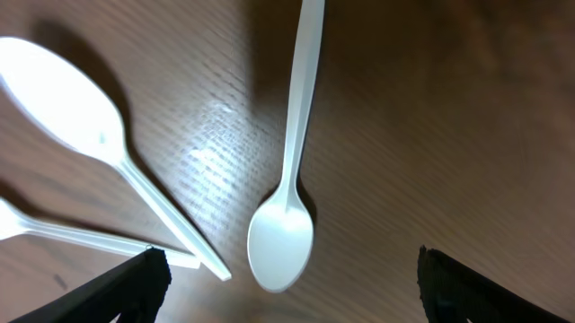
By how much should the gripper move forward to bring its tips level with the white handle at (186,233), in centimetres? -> The white handle at (186,233) is 7.1 centimetres ahead.
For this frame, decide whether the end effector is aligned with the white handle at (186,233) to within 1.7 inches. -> nope
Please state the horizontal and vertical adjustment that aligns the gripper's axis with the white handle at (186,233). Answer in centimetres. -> Shift 6.4 centimetres left and 4.7 centimetres down.
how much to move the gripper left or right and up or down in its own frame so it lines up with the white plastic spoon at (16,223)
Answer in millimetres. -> Shift 166 millimetres left and 39 millimetres down.
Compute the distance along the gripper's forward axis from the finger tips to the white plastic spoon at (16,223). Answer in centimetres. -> 7.0 centimetres ahead.
